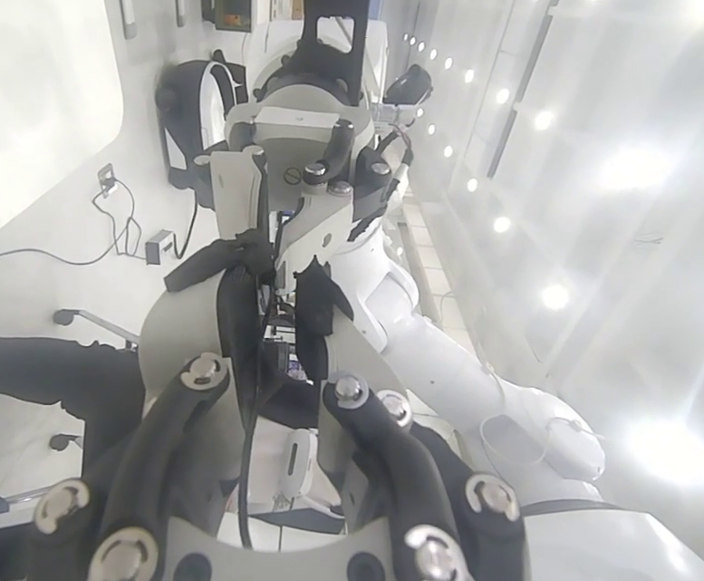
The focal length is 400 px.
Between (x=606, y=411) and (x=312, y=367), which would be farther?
(x=606, y=411)

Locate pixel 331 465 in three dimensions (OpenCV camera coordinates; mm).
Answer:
(-6, 39, 89)

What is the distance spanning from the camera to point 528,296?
16.807ft

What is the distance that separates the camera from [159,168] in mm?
2120

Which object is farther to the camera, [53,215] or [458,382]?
[53,215]

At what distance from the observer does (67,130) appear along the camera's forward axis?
370 mm

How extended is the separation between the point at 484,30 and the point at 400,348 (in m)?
6.95

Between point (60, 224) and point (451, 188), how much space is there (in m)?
6.00

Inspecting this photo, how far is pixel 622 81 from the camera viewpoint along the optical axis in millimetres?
4242

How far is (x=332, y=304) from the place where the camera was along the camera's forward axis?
123 mm

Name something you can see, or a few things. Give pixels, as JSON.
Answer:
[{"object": "thin black zip tie", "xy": [247, 459]}]

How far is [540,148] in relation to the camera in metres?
5.10

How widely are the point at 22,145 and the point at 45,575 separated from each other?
389 millimetres

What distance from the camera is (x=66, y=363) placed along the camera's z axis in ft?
2.56

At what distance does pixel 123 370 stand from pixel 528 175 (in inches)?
210.08

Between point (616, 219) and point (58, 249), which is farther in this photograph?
point (616, 219)

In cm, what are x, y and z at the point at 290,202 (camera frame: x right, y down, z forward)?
(-3.2, -4.2, 19.1)

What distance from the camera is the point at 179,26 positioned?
2180mm
